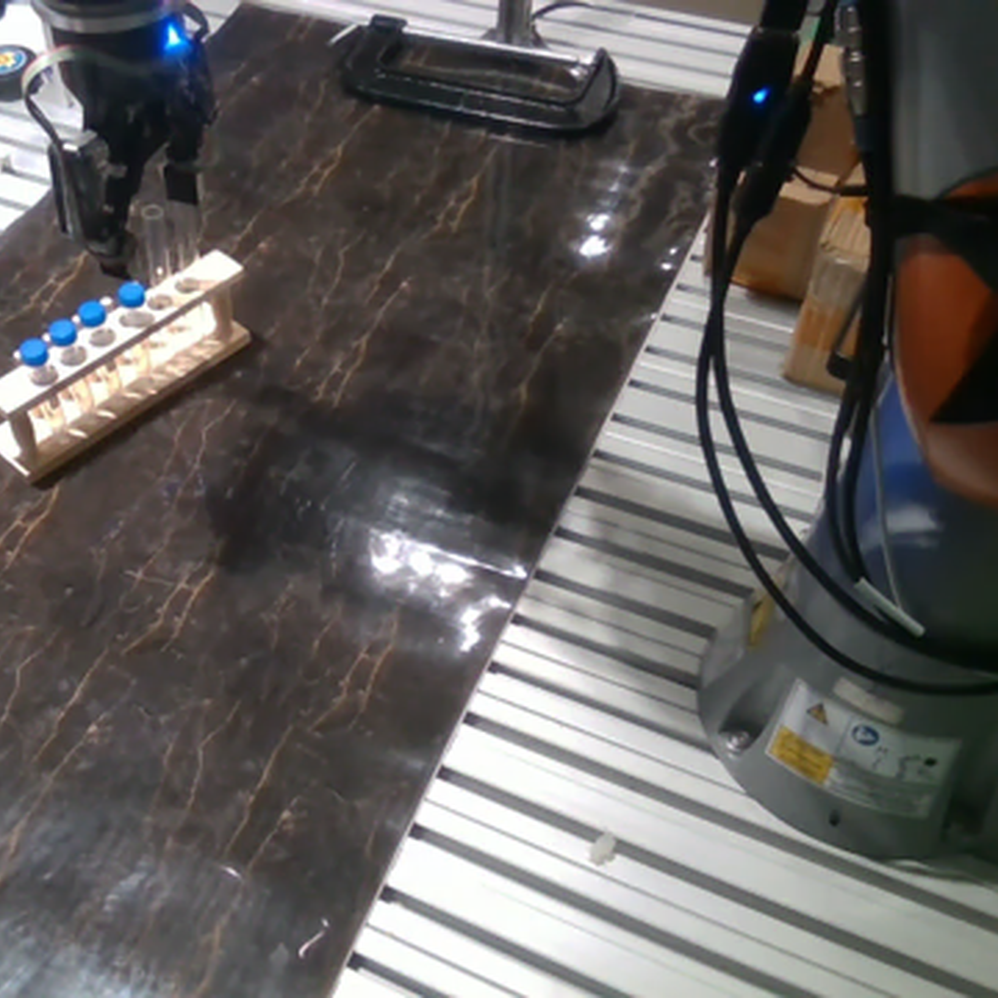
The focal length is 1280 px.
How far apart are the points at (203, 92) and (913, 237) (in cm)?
47.1
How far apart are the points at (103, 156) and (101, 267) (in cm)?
6.9
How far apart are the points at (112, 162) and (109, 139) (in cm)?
2.6
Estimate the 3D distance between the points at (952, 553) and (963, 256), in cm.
13.6
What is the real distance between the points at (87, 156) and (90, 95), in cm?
3.6
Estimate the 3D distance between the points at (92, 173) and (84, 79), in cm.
5.1
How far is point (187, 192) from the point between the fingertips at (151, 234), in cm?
4.3
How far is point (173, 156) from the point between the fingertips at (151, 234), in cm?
5.4
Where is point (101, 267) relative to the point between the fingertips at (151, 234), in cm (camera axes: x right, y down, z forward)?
-2.6, 2.9, -3.9
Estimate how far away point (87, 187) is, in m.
0.73
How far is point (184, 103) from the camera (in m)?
0.84
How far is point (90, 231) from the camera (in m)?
0.75
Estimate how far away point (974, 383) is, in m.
0.49
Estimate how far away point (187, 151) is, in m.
0.83
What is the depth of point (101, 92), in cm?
72.1
